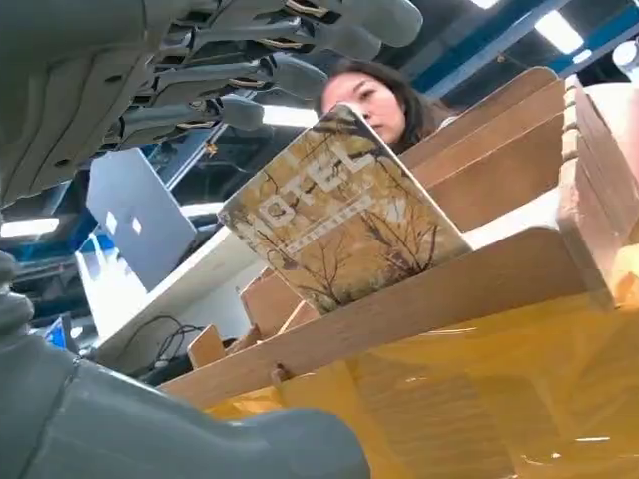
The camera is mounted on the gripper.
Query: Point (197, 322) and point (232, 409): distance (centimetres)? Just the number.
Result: 86.4
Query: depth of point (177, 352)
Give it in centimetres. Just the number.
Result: 97.8
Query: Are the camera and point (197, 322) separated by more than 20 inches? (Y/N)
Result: Y
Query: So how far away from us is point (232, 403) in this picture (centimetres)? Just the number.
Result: 16.0
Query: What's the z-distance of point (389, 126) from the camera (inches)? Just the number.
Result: 30.2
